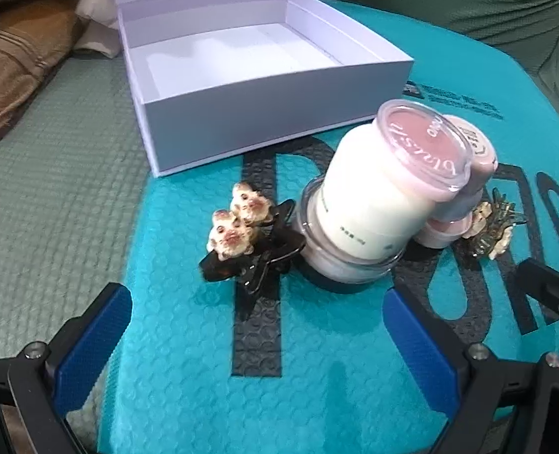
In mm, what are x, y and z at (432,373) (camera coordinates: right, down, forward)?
(45, 44, 75)

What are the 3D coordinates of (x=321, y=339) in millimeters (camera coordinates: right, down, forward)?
(22, 59, 151)

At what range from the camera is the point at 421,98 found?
0.296 meters

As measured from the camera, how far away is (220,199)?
0.189m

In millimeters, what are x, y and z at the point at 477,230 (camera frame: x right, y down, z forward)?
(143, 6, 190)

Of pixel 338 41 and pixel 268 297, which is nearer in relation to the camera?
pixel 268 297

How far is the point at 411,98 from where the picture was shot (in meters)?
0.292

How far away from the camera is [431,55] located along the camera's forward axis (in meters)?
0.376

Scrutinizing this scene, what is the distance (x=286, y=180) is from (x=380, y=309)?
10.3 centimetres

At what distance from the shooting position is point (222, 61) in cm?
27.4

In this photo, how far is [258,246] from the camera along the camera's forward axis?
0.469 ft

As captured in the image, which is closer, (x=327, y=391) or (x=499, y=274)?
(x=327, y=391)

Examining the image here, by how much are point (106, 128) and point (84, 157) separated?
0.113ft

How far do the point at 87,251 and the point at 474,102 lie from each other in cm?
44.0

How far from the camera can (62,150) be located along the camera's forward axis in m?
0.199

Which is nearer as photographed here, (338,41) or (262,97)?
(262,97)

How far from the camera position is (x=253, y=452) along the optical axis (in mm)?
115

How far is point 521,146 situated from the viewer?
0.952 feet

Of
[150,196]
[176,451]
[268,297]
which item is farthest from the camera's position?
[150,196]

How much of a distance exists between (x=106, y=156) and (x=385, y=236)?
19.9 cm

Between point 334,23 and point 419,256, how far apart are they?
10.01 inches

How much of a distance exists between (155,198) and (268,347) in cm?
11.3

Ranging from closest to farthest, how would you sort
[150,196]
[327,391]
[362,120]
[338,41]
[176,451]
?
[176,451] < [327,391] < [150,196] < [362,120] < [338,41]
